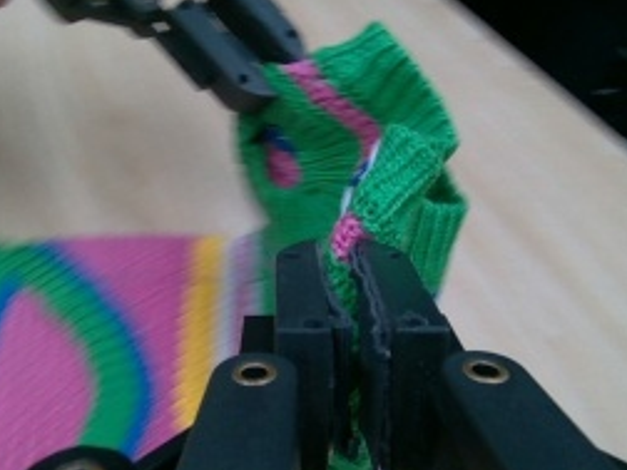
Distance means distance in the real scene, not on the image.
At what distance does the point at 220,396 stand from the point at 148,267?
0.187 meters

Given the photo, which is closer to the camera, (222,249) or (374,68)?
(374,68)

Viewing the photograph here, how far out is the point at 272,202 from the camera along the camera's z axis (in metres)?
0.182

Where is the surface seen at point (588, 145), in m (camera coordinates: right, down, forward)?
(0.194, -0.063, 0.391)

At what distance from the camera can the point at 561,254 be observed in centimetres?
30.7

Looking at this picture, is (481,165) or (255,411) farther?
(481,165)

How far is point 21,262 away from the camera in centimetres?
22.8

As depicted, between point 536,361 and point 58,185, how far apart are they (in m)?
0.246

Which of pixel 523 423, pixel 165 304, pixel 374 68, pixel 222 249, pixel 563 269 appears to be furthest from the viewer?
pixel 563 269

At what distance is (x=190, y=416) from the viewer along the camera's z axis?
19.6cm

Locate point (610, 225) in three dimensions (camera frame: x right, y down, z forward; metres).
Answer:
(0.180, -0.006, 0.334)

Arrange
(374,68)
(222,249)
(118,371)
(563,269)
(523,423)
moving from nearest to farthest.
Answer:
1. (523,423)
2. (374,68)
3. (118,371)
4. (222,249)
5. (563,269)

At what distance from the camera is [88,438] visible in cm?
18.3

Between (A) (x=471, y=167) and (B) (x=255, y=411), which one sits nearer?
(B) (x=255, y=411)

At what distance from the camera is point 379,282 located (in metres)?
0.087

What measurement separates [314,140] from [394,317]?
10.6 cm

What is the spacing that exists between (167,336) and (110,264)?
0.047 m

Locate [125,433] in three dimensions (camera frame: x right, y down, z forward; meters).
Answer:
(-0.067, 0.071, 0.187)

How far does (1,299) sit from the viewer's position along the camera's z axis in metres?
0.214

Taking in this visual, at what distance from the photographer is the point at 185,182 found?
286 millimetres

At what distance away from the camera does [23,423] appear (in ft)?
0.601

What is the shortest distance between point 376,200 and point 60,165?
22.0 centimetres

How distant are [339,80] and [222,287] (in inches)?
4.48
